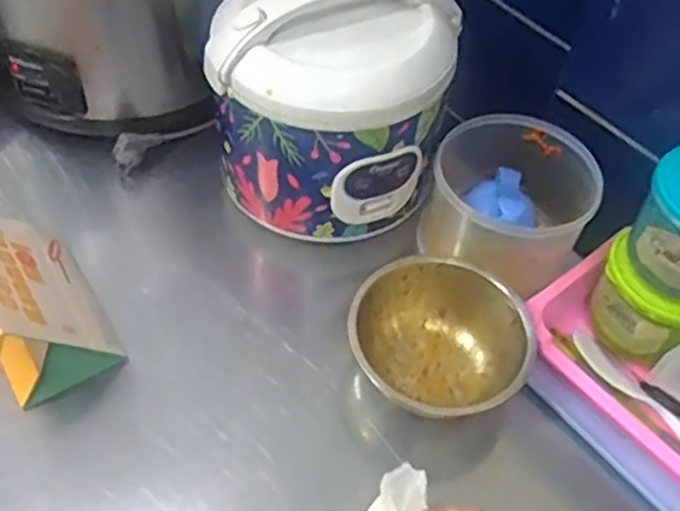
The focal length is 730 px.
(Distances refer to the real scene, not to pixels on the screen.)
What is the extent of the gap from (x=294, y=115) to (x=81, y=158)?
0.371m

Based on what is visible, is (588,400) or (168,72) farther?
(168,72)

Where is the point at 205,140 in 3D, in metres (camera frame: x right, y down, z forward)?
(-0.175, -0.150, 0.946)

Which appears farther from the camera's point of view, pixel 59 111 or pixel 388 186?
pixel 59 111

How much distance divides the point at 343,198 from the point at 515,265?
0.195m

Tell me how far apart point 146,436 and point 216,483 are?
10.1 cm

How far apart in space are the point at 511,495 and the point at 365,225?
0.326m

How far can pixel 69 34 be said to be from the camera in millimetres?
817

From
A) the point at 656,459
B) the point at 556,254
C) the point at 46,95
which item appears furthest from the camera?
the point at 46,95

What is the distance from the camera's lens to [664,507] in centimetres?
68.6

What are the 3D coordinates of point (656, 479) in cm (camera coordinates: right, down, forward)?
(29.2, 20.6, 69.1)

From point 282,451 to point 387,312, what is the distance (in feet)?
0.651

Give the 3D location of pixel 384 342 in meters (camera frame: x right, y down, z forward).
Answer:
(0.046, 0.092, 0.771)

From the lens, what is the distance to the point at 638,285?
70.8 cm

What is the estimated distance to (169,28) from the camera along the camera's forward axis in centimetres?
83.8

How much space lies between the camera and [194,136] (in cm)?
94.4

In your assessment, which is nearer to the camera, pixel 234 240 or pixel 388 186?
pixel 388 186

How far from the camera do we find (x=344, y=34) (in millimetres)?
744

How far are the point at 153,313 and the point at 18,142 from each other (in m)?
0.284

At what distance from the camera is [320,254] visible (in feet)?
2.873

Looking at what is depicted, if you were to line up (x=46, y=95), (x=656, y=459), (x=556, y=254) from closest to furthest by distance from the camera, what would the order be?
(x=656, y=459) < (x=556, y=254) < (x=46, y=95)

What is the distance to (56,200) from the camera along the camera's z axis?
36.91 inches

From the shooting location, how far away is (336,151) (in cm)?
72.1
